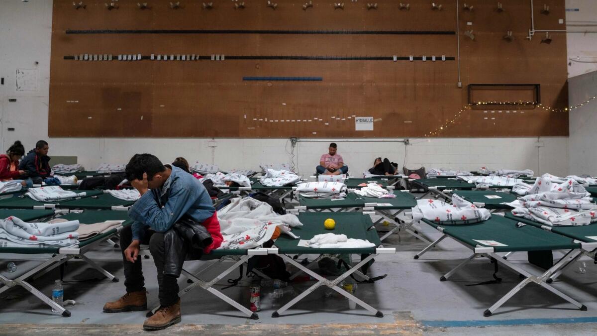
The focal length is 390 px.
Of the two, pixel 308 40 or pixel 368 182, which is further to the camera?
pixel 308 40

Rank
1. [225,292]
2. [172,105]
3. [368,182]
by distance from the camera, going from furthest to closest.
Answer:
[172,105], [368,182], [225,292]

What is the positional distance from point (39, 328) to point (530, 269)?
3513 mm

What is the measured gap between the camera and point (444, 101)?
27.8ft

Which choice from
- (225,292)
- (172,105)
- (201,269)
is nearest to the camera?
(225,292)

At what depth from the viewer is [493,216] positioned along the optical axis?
133 inches

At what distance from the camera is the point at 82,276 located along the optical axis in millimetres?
3115

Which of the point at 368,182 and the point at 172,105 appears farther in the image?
the point at 172,105

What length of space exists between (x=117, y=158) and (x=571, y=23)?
10.3 m

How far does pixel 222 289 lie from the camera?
285cm

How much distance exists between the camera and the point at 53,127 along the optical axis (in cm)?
849

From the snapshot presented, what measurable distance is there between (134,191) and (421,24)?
697 centimetres

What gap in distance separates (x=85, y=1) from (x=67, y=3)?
38 cm

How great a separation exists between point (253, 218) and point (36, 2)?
29.0 feet

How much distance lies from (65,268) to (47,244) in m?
1.12

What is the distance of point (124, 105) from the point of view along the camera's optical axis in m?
8.46

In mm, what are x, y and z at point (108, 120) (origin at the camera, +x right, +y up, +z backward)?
(-4099, 1031, -8477)

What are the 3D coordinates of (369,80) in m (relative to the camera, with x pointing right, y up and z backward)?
(1.54, 1.89, -8.48)

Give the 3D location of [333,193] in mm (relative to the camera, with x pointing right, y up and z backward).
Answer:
(394, -285, -4406)

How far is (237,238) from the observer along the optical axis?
2.48 metres

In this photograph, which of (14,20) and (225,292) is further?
(14,20)

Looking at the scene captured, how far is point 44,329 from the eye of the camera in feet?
7.16

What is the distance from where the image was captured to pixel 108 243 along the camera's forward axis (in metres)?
4.09
